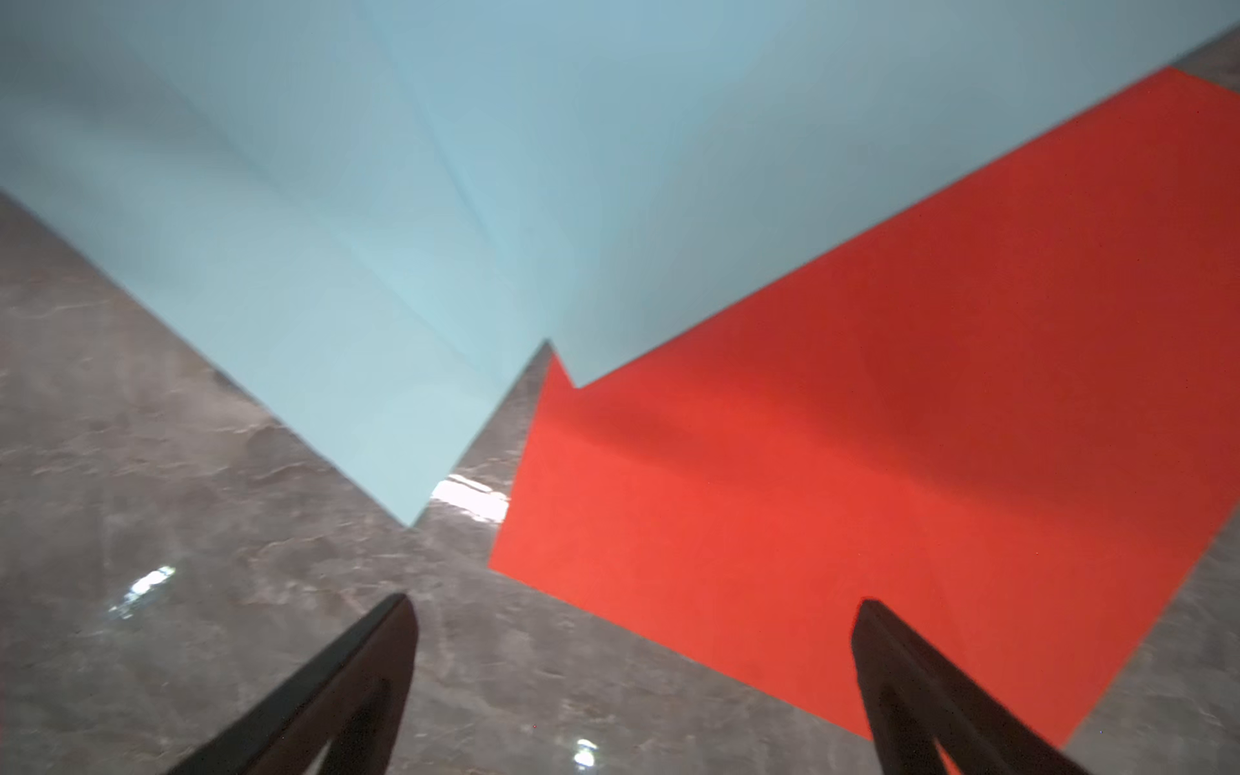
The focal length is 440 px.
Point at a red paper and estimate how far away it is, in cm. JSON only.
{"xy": [945, 431], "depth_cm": 12.5}
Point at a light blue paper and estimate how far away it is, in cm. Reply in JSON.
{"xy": [118, 163], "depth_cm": 13.7}
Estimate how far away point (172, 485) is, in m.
0.158
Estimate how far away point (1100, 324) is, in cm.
11.5
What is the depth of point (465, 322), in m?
0.134
